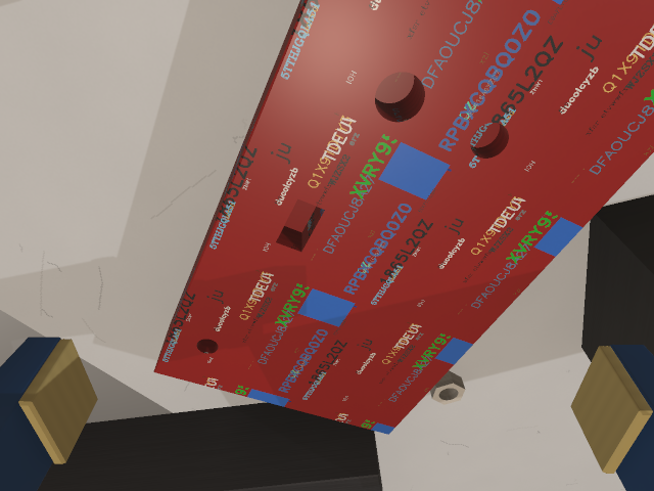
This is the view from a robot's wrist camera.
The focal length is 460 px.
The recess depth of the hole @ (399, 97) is 0.5 inches.
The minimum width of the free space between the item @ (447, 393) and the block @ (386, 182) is 0.7 inches.
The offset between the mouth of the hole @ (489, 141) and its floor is 0.3 inches.
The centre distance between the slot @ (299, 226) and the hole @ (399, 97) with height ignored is 1.7 inches.
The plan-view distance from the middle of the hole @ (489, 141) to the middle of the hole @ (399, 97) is 1.0 inches.
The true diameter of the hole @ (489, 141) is 0.4 inches.
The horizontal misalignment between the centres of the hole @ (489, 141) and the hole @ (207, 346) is 4.2 inches.
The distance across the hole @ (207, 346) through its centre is 0.3 inches.
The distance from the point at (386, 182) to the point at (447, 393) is 4.9 inches.
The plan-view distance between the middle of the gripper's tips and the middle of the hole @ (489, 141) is 2.0 inches.
